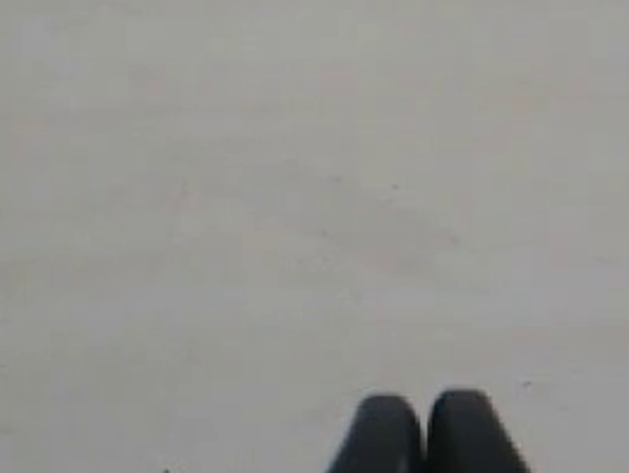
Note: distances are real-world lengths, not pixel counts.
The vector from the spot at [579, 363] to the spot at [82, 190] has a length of 202 millimeters.
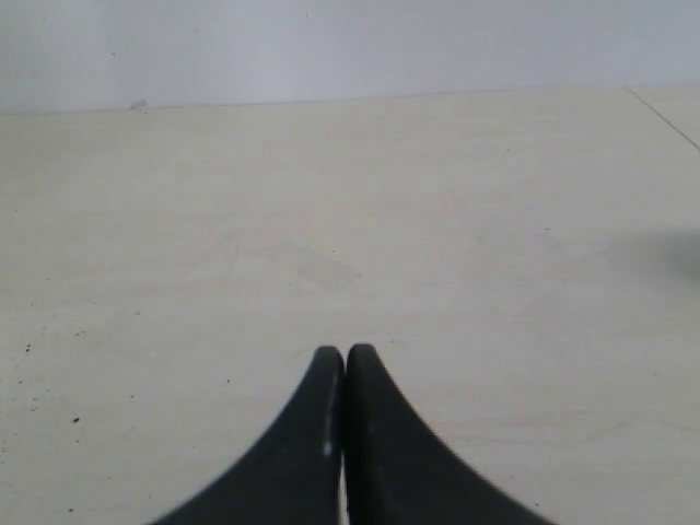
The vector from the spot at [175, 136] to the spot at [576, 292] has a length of 464 millimeters.
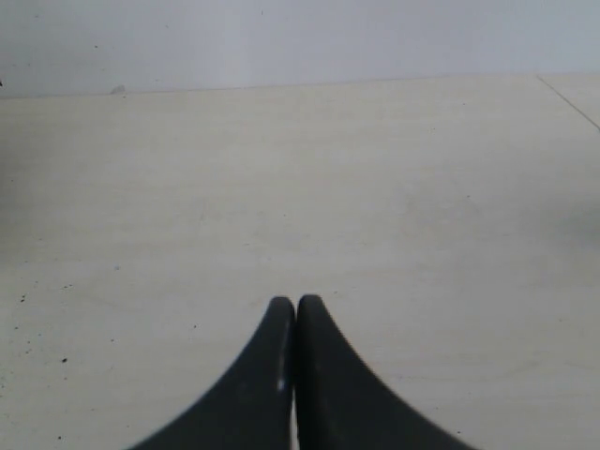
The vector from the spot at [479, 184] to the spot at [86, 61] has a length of 542 millimeters.
